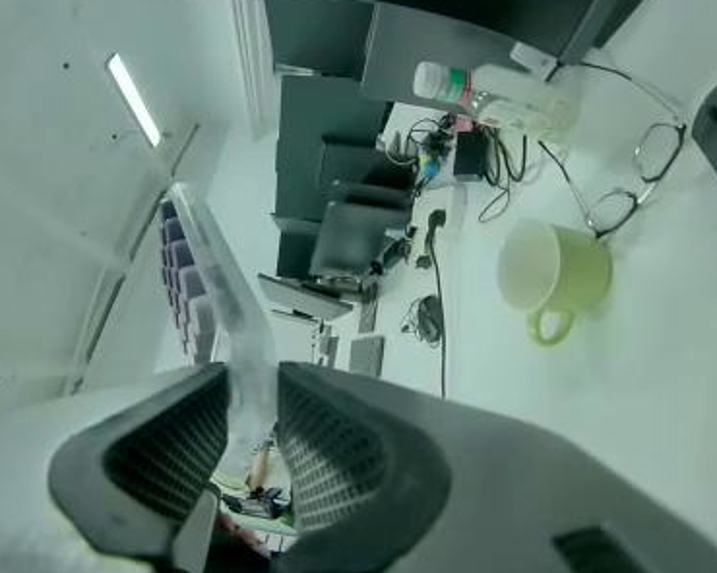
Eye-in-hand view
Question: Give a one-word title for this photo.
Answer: Workspace

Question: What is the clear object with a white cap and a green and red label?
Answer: It is a plastic bottle.

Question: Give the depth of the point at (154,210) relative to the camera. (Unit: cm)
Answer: 313.2 cm

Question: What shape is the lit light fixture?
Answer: It is a long, thin rectangle.

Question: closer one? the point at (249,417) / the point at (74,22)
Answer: the point at (249,417)

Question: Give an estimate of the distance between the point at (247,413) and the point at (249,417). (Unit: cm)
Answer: 0.2 cm

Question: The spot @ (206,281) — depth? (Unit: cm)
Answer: 10.9 cm

